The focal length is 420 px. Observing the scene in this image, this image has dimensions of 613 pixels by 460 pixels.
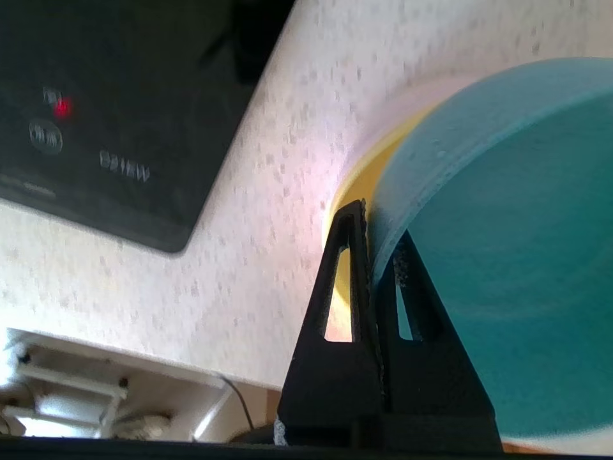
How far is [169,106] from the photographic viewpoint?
0.598 feet

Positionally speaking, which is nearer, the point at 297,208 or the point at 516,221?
the point at 516,221

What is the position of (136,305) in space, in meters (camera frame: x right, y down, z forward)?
(-0.103, 0.046, 0.259)

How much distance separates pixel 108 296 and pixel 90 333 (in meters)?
0.037

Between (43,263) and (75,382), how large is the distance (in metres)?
1.058

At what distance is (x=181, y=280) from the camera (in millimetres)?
249

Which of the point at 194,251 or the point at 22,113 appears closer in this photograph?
the point at 22,113

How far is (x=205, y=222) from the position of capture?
0.225 m

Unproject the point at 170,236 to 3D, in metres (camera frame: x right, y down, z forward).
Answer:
(-0.071, 0.003, 0.223)

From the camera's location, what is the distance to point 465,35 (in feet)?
0.582

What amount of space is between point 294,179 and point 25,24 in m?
0.123

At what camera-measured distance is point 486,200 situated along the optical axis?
6.41 inches

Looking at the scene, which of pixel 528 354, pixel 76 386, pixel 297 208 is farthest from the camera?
pixel 76 386

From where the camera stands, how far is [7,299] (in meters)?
0.248

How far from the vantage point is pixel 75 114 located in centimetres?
18.1

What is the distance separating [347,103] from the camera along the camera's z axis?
19.1 centimetres

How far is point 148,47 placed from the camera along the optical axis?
0.168 meters

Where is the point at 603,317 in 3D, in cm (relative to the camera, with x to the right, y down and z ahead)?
(11.6, 3.4, 15.6)

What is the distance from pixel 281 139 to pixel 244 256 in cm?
7.5

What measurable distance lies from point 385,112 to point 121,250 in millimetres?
159

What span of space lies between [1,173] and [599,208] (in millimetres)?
255

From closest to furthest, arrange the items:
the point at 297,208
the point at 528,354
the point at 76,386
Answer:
the point at 528,354
the point at 297,208
the point at 76,386

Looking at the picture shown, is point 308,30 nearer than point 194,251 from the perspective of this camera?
Yes
